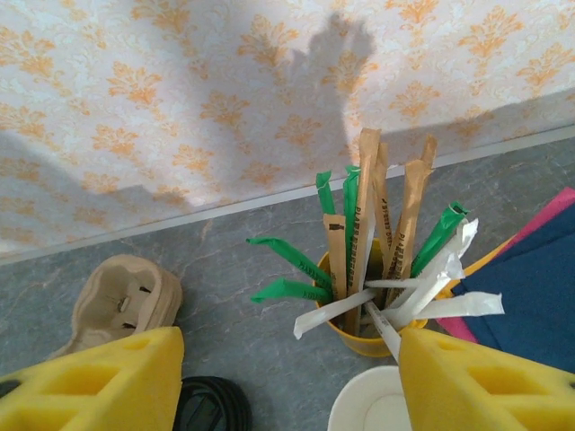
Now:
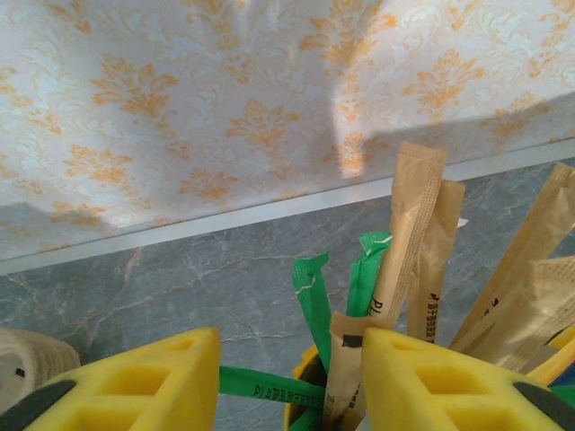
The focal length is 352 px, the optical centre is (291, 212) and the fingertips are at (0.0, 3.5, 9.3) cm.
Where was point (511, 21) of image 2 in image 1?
[449, 63]
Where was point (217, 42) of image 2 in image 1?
[274, 81]
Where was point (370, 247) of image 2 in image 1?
[351, 173]
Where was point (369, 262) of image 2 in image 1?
[352, 182]
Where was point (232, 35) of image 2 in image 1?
[282, 77]
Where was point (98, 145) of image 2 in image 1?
[195, 144]
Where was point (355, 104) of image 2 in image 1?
[357, 116]
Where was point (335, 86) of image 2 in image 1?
[344, 104]
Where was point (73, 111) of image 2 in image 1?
[186, 123]
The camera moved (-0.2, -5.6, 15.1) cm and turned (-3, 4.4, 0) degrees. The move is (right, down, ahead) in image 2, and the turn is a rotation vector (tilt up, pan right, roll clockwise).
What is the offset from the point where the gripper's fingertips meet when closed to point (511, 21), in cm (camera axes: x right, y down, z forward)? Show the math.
Same point in image 1: (449, 63)
Lens distortion: small
Without the rotation = (449, 63) rotated by (3, -4.4, 0) degrees = (421, 46)
Disparity in x = 421 - 511 = -90 px
Pixels from centre = 421 - 291 = 130 px
Depth = (focal length * move right - pixels from centre * move ahead) / disparity = (352 * (-0.2) - 130 * 15.1) / (-90) = (-70.4 - 1963) / (-90) = -2033.4 / (-90) = 22.6 cm
Right of the camera ~ 14.3 cm
Down from the camera ~ -12.4 cm
Offset = (right, down, depth) - fingertips = (14.3, -12.4, 22.6) - (0.0, 3.5, 9.3) = (14.3, -15.9, 13.3) cm
Between the fingers? no
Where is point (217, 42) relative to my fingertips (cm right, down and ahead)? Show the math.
Same point in image 1: (274, 81)
Lens distortion: small
Without the rotation = (274, 81) rotated by (3, -4.4, 0) degrees = (246, 59)
Disparity in x = 246 - 217 = 29 px
Pixels from centre = 246 - 291 = -45 px
Depth = (focal length * move right - pixels from centre * move ahead) / disparity = (352 * (-0.2) - (-45) * 15.1) / 29 = (-70.4 - (-679.5)) / 29 = 609.1 / 29 = 21.0 cm
Right of the camera = (x - centre x) * depth / focal length = (217 - 291) * 21.0 / 352 = -4.4 cm
Down from the camera = (y - centre y) * depth / focal length = (42 - 212) * 21.0 / 352 = -10.1 cm
Offset = (right, down, depth) - fingertips = (-4.4, -10.1, 21.0) - (0.0, 3.5, 9.3) = (-4.4, -13.6, 11.7) cm
Between the fingers? no
